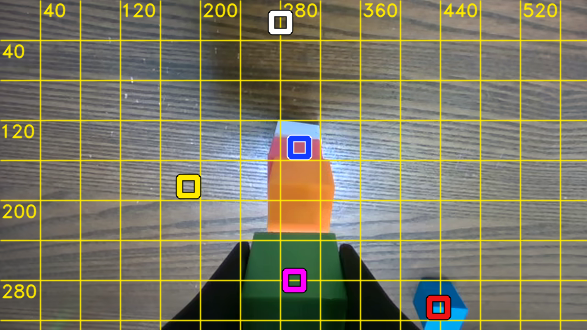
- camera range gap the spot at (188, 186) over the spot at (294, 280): 4.8in
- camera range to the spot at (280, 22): 6.4in
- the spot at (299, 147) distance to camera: 6.1in
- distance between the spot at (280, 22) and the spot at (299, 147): 2.7in
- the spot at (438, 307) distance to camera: 8.4in
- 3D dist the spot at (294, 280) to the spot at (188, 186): 5.6in
